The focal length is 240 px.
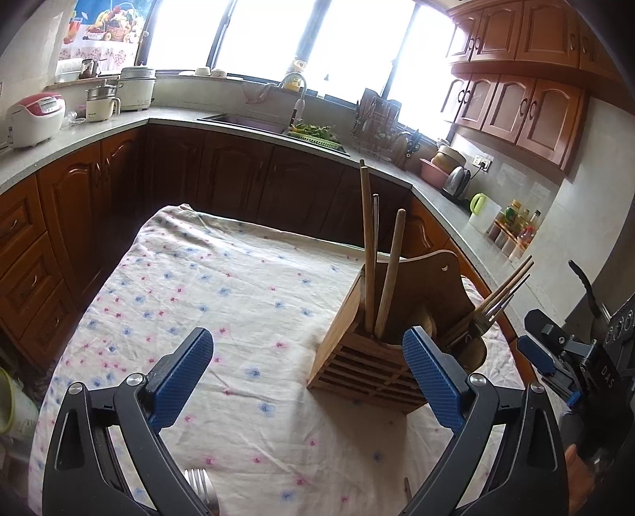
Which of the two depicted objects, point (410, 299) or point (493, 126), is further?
point (493, 126)

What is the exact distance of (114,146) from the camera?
0.76 m

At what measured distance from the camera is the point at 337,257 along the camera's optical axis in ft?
1.55

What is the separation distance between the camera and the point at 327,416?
0.751 feet

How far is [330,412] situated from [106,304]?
1.006 ft

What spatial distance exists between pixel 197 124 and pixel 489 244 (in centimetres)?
143.4

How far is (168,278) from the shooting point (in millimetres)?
309

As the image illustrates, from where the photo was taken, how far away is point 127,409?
49mm

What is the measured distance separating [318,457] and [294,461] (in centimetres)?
2.5

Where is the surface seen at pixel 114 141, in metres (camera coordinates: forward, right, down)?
(0.739, -0.846, -0.530)

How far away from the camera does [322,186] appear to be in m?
1.18

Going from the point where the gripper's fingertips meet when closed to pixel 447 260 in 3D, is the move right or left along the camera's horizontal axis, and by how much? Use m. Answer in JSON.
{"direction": "right", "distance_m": 0.134}

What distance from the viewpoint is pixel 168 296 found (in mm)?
286

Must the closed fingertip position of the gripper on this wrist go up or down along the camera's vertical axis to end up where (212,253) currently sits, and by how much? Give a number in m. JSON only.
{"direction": "up", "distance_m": 0.046}

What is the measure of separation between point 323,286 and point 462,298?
227mm

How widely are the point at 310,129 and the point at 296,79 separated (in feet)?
1.55

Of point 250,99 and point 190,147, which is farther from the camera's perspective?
point 250,99

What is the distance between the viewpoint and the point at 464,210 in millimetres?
1180

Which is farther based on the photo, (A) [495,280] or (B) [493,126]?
(B) [493,126]

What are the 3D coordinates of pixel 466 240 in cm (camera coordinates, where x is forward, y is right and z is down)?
(72.4, 56.2, -7.1)

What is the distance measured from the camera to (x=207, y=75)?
4.139ft

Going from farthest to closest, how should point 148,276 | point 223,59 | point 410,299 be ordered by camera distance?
point 223,59 → point 148,276 → point 410,299

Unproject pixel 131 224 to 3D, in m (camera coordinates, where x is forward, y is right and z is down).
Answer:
(1.132, -0.988, -0.204)

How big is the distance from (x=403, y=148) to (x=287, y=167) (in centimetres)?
80.9

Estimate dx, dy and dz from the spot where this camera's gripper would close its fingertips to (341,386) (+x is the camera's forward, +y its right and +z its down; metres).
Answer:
(0.107, 0.039, 0.101)

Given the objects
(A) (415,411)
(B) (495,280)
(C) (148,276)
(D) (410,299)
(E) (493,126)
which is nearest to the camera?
(D) (410,299)

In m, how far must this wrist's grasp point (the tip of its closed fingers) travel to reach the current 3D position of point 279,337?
0.18
